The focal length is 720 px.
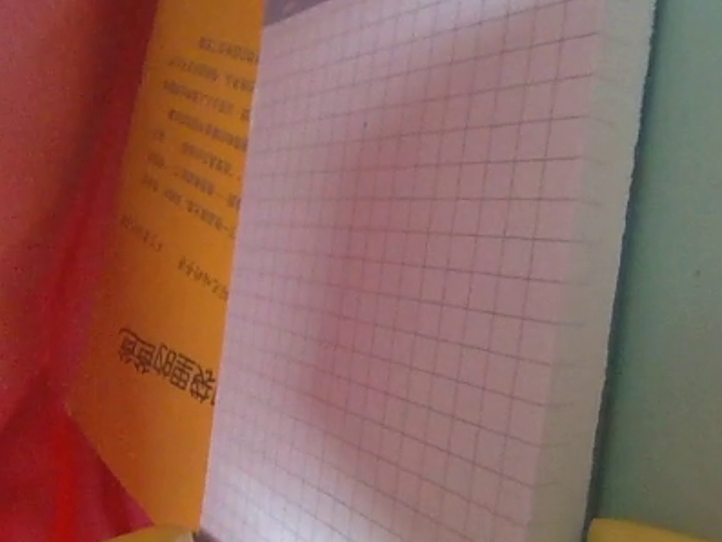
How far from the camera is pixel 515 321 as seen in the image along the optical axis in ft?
0.293

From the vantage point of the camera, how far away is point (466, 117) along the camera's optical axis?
99 millimetres

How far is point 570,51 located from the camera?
0.087 meters

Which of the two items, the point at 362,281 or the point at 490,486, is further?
the point at 362,281

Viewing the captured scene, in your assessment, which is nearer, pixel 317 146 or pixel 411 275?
pixel 411 275

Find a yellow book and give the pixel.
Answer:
[166,270]

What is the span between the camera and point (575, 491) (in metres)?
0.086

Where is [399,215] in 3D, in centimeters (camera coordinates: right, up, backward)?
(0.6, 0.8, -10.8)

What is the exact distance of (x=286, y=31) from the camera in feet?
0.462

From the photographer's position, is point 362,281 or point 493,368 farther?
point 362,281

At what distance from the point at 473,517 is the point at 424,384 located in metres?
0.019

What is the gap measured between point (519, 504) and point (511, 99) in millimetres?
51

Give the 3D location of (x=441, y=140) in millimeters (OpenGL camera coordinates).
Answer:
(11, 18, -102)

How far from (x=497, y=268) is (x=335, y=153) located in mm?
42

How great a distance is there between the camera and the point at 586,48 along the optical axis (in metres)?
0.085

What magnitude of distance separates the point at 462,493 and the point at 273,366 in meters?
0.050

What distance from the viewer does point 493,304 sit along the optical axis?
0.092 meters

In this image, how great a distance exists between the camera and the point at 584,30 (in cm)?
8.6
